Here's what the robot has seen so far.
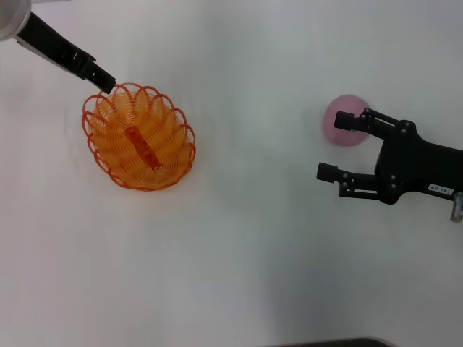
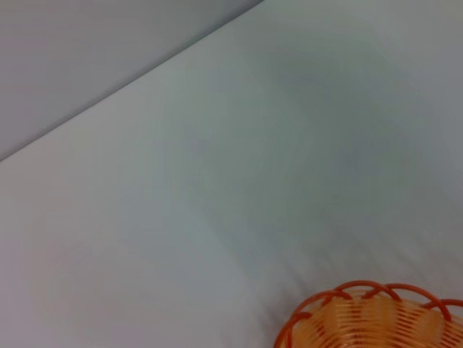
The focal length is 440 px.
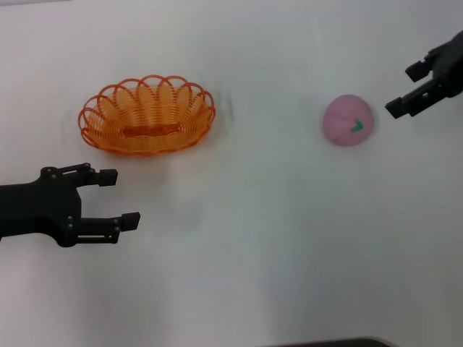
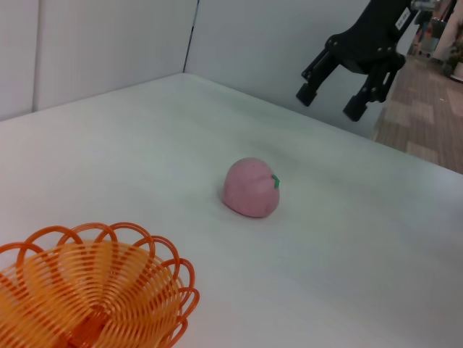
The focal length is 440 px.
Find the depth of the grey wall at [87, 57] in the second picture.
12.5 in.
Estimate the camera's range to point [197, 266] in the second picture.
Close to 11.8 in.
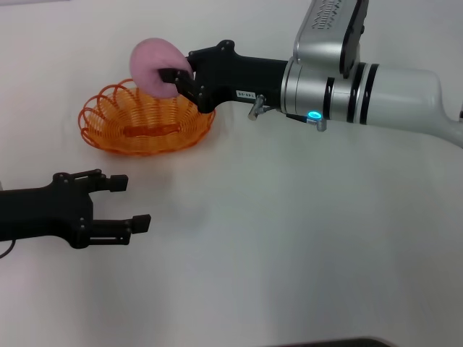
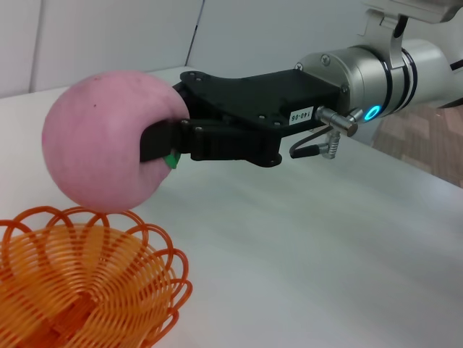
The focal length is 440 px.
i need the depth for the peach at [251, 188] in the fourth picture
16.9 in or so.
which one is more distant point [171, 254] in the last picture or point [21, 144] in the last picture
That's point [21, 144] in the last picture.
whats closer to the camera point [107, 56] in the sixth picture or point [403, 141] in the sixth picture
Point [107, 56] in the sixth picture is closest.
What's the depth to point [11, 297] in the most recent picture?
Depth: 9.9 in.
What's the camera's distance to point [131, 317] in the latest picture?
Looks like 10.5 in.
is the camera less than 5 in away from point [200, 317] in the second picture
no
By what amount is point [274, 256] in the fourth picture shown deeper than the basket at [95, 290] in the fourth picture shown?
4.2 in farther.
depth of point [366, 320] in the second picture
It's roughly 10.6 in from the lens.
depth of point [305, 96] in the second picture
13.9 in, roughly.
